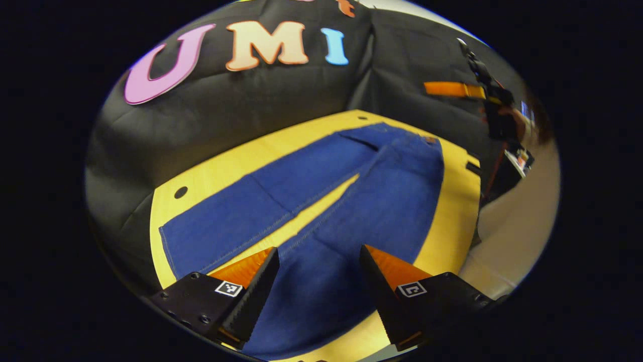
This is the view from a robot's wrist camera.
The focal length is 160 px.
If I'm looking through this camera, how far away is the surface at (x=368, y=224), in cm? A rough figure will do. 26 centimetres.
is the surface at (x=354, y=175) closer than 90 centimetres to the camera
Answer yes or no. Yes.
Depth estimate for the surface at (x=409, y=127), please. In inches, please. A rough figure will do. 25 inches.
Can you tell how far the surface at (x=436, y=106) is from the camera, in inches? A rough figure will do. 23 inches.
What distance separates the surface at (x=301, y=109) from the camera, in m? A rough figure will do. 0.58 metres.
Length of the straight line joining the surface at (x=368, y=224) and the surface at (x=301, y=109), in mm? 551 millimetres.
